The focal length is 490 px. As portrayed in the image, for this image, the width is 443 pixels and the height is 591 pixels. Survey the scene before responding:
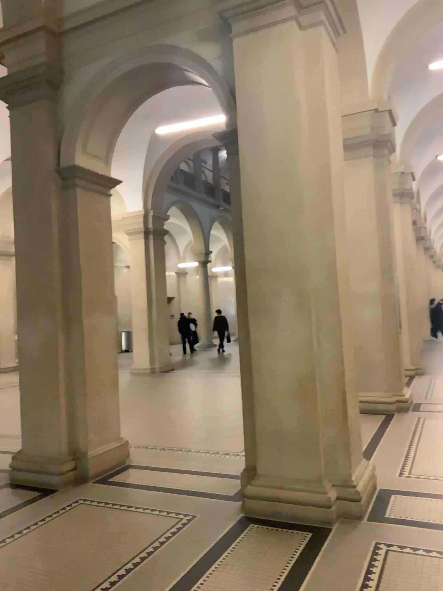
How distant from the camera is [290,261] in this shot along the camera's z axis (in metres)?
3.89

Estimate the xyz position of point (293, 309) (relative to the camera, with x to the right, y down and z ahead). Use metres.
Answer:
(0.57, 0.16, 3.87)

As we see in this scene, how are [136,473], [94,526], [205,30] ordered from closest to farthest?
[94,526]
[205,30]
[136,473]

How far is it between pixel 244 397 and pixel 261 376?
0.72ft

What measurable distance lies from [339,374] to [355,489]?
0.92 meters

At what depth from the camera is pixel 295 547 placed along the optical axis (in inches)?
131

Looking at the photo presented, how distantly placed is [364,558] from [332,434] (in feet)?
3.16

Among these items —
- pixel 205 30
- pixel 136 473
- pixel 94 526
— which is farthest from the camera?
pixel 136 473

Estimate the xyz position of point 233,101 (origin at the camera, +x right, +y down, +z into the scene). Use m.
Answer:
(0.11, -1.63, 4.28)

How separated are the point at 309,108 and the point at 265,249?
122 cm

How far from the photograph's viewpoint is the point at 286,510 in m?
3.75

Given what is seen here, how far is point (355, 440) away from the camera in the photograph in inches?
156

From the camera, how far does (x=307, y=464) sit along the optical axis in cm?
382

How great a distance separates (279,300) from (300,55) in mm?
2021

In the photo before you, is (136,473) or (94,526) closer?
(94,526)

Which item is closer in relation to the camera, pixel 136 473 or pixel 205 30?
pixel 205 30

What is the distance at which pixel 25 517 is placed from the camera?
3.96m

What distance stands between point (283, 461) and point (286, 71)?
3132mm

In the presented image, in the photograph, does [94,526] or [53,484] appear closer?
[94,526]

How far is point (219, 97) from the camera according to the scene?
4.38 meters

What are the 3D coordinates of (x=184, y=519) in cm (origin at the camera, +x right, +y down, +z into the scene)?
(-28, 178, 382)

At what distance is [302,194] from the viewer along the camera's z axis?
3900mm

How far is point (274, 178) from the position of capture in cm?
398
